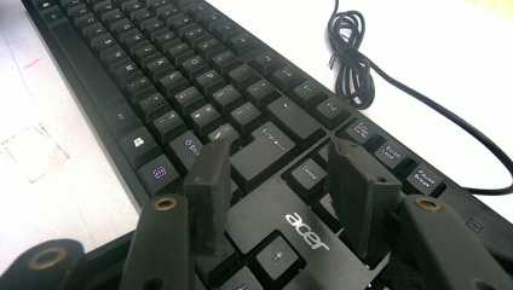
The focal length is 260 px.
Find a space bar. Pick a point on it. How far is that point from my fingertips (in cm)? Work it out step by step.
Where the fingertips would meet: pixel (276, 159), depth: about 11.2 cm
Space bar: pixel (104, 93), depth: about 16.6 cm
Ahead = object depth - fingertip depth = 16.6 - 11.2 = 5.4 cm
Right of the fingertips: about -10.5 cm
Down from the fingertips: about -3.9 cm
Straight-line distance = sqrt(ahead^2 + right^2 + down^2) = sqrt(5.4^2 + (-10.5)^2 + (-3.9)^2) = 12.4 cm
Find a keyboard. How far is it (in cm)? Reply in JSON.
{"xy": [180, 82], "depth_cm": 16.7}
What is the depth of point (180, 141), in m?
0.14
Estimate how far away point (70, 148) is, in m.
0.16
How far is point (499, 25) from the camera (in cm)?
25.4
